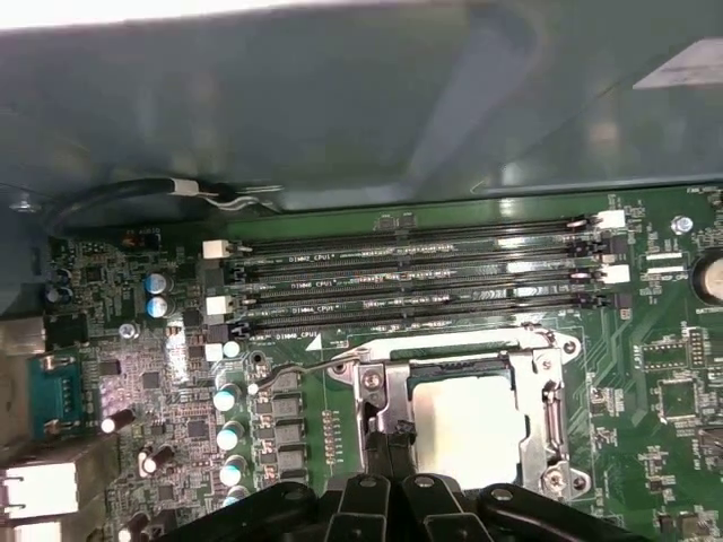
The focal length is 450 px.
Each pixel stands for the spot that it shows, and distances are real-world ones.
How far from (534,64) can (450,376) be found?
127 millimetres

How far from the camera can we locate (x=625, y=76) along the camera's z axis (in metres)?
0.077

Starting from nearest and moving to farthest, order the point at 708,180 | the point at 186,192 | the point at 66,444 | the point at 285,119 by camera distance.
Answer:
the point at 285,119
the point at 186,192
the point at 66,444
the point at 708,180

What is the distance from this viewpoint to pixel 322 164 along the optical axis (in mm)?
126

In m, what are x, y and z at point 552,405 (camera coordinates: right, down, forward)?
(0.077, 0.052, 0.178)

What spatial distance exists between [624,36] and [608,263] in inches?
4.85

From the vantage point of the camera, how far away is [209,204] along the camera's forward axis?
0.160m

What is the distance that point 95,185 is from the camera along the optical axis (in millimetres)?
126

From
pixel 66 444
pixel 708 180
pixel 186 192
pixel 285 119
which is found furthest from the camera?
pixel 708 180

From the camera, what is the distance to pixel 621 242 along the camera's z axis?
6.61 inches

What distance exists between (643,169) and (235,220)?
15.4cm

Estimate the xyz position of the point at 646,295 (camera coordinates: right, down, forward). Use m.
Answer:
(0.120, 0.008, 0.186)

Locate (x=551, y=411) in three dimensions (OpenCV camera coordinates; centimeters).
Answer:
(7.7, 5.4, 17.8)

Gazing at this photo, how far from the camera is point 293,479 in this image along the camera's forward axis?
17.6 centimetres

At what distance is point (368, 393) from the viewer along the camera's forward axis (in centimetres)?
17.7

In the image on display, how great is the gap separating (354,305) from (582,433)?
109 mm

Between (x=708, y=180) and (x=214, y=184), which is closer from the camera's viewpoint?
(x=214, y=184)

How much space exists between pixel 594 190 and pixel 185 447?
19.7cm

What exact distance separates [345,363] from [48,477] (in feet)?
0.356

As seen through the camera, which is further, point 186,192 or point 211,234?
point 211,234

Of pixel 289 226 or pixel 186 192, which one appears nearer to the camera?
pixel 186 192

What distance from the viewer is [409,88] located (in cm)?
8.0

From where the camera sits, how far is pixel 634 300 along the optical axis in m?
0.186
